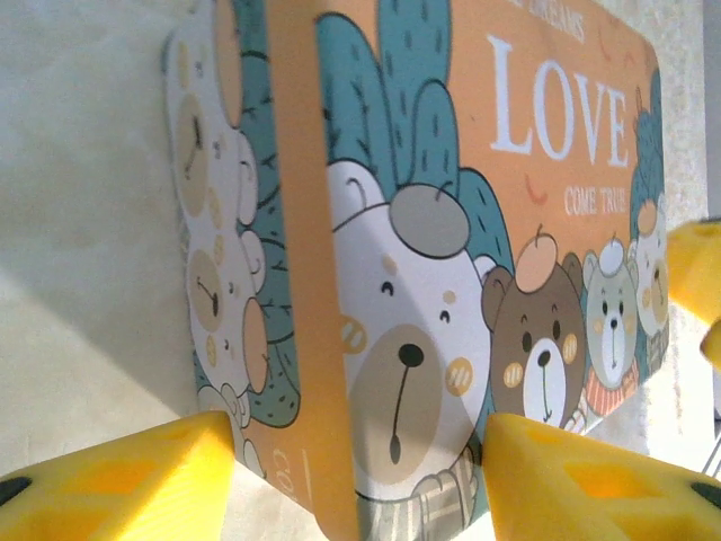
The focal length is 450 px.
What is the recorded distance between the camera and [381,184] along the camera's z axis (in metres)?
0.072

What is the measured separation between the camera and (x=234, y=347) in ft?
0.323

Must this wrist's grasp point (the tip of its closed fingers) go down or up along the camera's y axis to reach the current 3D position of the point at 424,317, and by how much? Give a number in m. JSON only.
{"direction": "up", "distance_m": 0.027}

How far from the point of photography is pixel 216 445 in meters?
0.085

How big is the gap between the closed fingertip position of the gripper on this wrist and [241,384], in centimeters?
2.8

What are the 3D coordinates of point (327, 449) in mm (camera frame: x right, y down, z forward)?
(-4, 30, 76)

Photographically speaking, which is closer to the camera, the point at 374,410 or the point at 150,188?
the point at 374,410

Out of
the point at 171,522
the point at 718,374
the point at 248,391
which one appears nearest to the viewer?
the point at 171,522

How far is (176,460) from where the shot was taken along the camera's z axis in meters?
0.070

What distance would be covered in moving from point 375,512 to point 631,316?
12.4cm

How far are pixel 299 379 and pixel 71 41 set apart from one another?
0.099 meters

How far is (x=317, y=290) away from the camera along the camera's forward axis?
7.3 cm

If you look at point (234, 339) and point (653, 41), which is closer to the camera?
point (234, 339)

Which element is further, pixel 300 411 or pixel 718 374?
pixel 718 374

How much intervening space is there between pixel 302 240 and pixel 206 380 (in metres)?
0.063

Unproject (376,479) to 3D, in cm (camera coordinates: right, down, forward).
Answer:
(0.4, 3.4, 7.4)

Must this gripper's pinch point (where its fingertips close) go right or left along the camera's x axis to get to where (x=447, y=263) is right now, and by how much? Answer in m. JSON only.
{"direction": "right", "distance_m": 0.017}

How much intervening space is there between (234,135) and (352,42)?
0.101 feet

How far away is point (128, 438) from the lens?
7.7 cm

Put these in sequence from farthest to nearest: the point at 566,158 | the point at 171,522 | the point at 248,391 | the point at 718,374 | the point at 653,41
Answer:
the point at 718,374, the point at 653,41, the point at 566,158, the point at 248,391, the point at 171,522

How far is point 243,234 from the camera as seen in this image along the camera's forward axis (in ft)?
0.291

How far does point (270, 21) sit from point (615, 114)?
11.8 centimetres

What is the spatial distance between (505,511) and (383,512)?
25 millimetres

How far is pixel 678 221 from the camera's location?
18.06 inches

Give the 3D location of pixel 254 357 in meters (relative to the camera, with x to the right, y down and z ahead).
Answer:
(-0.020, 0.017, 0.092)

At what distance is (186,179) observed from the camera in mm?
110

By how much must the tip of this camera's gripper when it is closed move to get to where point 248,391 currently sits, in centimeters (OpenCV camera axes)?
(-2.3, -0.9, 0.2)
